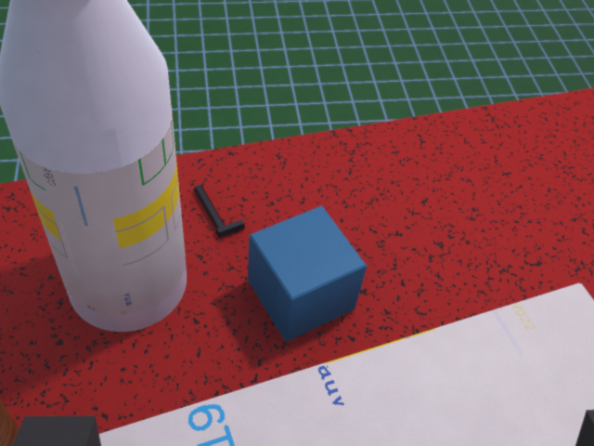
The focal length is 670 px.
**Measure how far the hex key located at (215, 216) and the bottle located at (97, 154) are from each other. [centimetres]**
12.8

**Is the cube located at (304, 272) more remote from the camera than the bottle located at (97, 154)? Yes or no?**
yes

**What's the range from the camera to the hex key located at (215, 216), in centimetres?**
33.2

